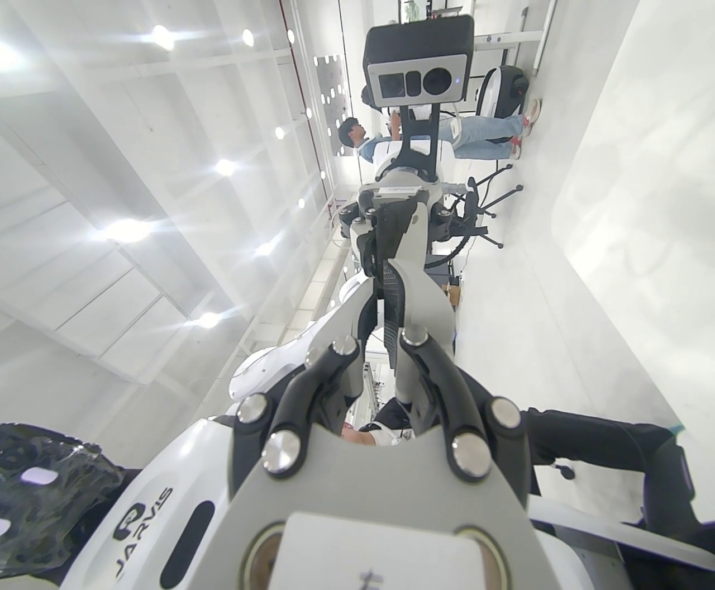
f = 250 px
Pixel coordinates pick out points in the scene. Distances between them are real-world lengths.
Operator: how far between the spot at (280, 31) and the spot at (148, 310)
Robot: about 4.81 meters
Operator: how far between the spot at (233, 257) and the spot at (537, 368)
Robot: about 3.77 meters
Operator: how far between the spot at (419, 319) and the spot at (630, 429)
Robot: about 1.00 meters
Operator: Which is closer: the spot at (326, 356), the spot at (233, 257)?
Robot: the spot at (326, 356)
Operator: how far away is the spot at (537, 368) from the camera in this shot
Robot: about 1.75 meters
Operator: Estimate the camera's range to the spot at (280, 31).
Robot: about 4.19 meters
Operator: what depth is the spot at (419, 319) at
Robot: about 0.09 meters
